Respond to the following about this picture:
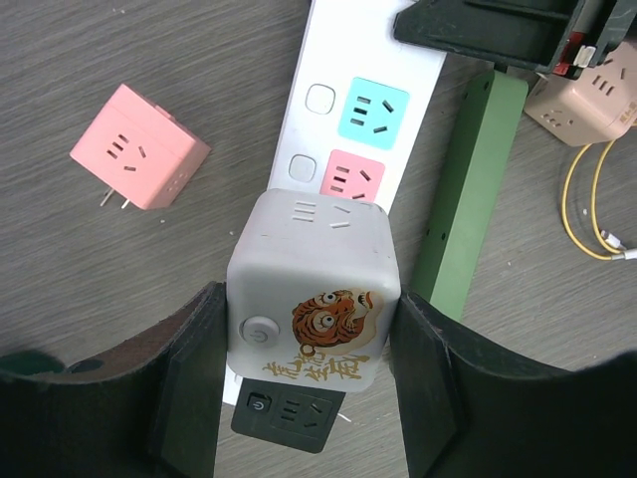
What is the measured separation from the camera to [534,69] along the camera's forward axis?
0.190 m

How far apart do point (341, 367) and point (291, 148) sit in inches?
5.31

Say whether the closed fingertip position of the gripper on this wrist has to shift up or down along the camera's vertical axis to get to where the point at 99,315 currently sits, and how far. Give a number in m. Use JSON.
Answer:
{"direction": "down", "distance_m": 0.043}

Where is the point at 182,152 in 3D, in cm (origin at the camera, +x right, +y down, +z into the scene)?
(-8.9, -5.8, 25.4)

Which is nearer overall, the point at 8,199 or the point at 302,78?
the point at 302,78

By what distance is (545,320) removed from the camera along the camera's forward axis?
34.8 cm

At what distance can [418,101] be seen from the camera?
216 millimetres

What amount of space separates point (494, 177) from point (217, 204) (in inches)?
8.36

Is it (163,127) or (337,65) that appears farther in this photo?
(163,127)

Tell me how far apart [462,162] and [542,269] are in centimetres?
13.4

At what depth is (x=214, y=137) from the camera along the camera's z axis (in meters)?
0.310

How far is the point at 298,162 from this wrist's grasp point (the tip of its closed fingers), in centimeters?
10.3

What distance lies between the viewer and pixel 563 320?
350 mm

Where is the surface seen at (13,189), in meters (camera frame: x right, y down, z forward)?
(-0.241, -0.040, 0.304)

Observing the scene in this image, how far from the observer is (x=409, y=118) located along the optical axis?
22.0 centimetres

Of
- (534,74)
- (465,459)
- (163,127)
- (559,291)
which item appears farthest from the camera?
(559,291)

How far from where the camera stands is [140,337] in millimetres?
90

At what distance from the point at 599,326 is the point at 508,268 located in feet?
0.349

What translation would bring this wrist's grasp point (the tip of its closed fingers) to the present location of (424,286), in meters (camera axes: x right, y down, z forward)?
(0.085, 0.017, 0.155)

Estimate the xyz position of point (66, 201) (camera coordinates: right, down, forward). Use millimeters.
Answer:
(-201, -31, 308)

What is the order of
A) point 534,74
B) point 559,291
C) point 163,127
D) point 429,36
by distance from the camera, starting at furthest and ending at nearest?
point 559,291
point 534,74
point 163,127
point 429,36

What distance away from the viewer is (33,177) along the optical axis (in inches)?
11.95

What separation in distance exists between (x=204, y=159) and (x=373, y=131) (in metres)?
0.151

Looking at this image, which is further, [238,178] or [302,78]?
[238,178]

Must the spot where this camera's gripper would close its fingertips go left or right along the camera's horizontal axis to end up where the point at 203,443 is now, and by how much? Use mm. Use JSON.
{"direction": "left", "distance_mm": 26}

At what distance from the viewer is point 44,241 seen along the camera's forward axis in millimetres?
310

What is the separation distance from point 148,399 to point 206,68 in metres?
0.293
